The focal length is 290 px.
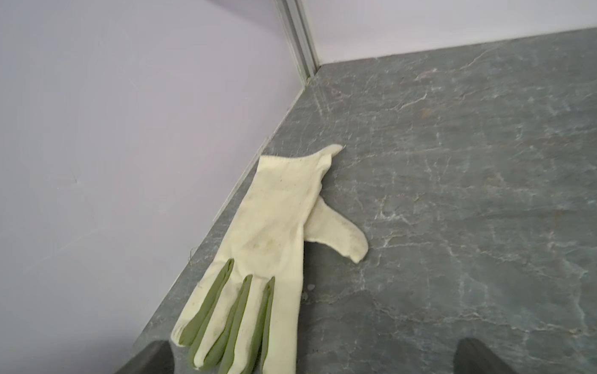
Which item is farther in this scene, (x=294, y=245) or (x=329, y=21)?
(x=329, y=21)

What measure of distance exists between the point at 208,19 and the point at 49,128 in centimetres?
24.0

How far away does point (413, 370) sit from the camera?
19.5cm

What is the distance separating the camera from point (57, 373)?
0.293m

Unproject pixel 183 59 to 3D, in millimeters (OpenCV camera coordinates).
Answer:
(-151, -155, 386)

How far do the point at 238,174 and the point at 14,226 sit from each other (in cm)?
26.8

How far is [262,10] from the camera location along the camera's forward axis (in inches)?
19.54

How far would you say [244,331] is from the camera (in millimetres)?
242

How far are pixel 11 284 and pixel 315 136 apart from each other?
35.5 cm

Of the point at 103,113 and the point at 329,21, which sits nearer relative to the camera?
the point at 103,113

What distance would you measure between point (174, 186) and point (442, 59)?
42.5 centimetres

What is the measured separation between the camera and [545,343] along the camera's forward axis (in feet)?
0.583

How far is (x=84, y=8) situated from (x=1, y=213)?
195mm

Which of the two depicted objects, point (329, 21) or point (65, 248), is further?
point (329, 21)

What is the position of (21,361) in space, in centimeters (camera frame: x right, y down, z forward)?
(-25.6, 15.1, 27.1)

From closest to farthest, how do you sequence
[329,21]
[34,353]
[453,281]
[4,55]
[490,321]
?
[490,321] < [453,281] < [4,55] < [34,353] < [329,21]

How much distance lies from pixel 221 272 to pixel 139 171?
0.155 m

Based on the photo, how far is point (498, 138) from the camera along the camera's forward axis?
0.983ft

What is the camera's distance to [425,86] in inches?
15.87

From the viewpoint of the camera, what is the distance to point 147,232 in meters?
0.359

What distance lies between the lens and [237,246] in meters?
0.322

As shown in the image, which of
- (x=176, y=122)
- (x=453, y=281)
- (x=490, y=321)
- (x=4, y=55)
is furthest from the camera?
(x=176, y=122)

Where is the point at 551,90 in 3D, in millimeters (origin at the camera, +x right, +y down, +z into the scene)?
(285, -102, 317)
